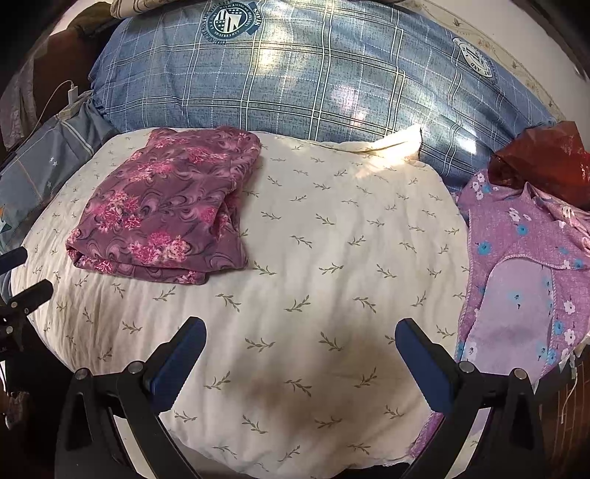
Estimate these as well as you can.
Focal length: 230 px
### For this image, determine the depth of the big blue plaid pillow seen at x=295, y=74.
roughly 37 cm

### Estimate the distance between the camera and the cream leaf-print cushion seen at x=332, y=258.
roughly 25 cm

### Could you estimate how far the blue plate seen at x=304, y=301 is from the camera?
I'd need a view that shows the blue plate, and this one doesn't.

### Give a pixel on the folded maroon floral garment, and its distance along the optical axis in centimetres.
x=166, y=206, 20 cm

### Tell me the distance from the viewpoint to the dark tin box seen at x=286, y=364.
This photo doesn't show any dark tin box.

